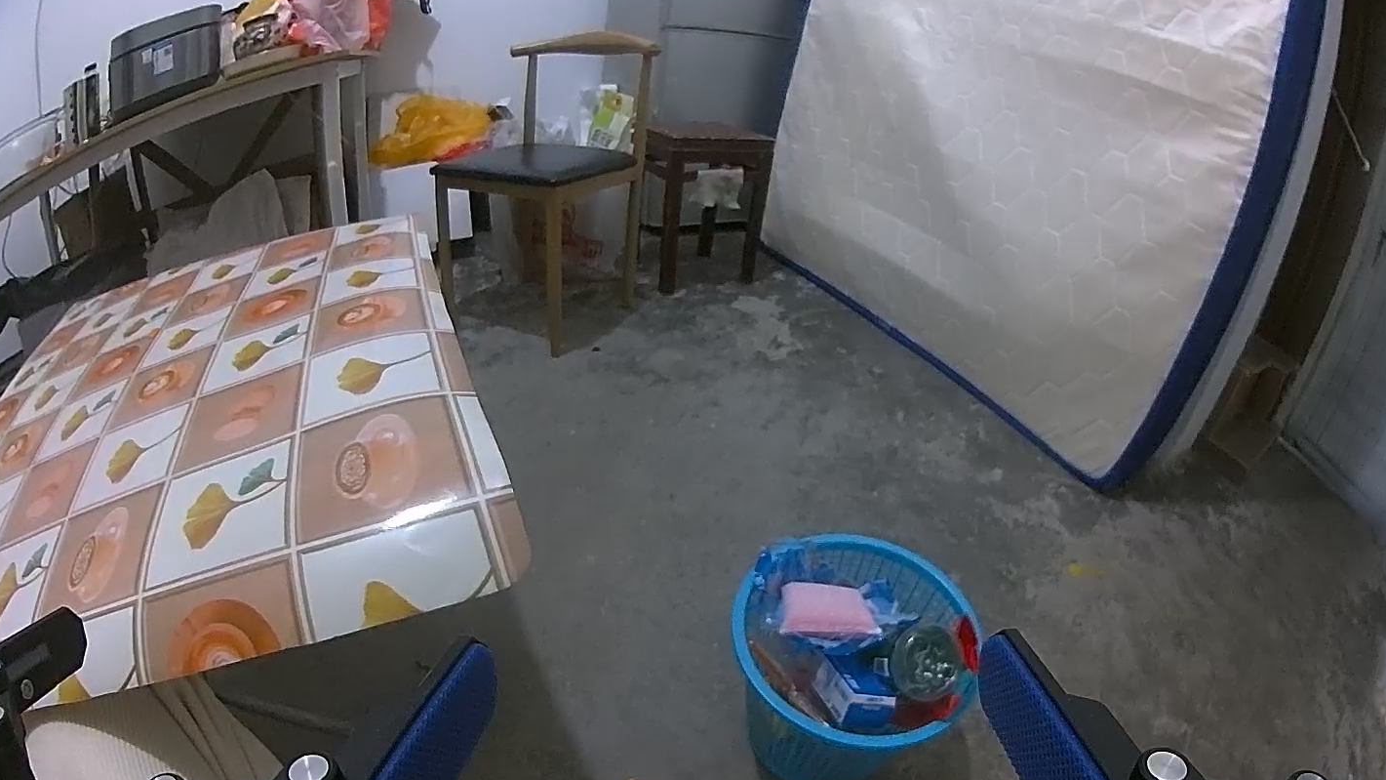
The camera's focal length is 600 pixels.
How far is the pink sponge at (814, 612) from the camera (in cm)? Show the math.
Physical size ≈ 8.2 cm
Opposite edges: (779, 612), (871, 612)
Size in pixels = 871 - 779 = 92 px
Distance from the camera = focal length × physical size / size in pixels = 600 × 8.2 / 92 = 53.5 cm
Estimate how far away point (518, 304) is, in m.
1.421
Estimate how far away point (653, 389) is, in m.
1.178
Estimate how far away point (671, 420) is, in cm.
110.0
